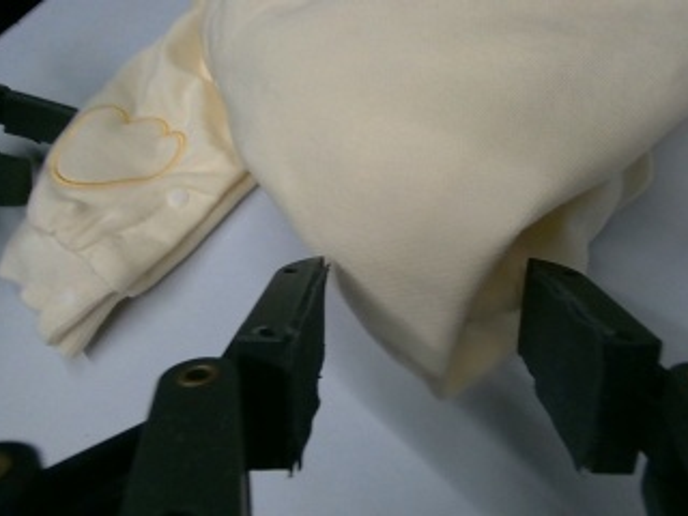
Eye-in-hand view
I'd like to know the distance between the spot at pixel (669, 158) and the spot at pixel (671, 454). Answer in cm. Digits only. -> 11.7
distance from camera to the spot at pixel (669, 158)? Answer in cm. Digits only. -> 14.0
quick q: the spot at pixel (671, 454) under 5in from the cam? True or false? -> True
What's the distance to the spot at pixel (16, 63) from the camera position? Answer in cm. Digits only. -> 39.8
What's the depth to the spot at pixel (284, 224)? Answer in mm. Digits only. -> 191
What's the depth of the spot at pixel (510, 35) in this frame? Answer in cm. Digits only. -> 8.4
